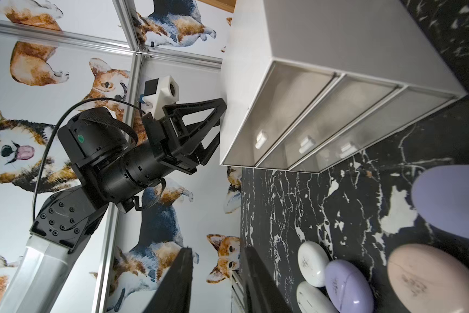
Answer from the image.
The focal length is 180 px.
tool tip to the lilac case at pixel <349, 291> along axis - 4 cm.
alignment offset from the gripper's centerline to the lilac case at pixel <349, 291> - 13 cm to the right, then 11 cm down.
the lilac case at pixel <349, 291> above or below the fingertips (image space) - Below.
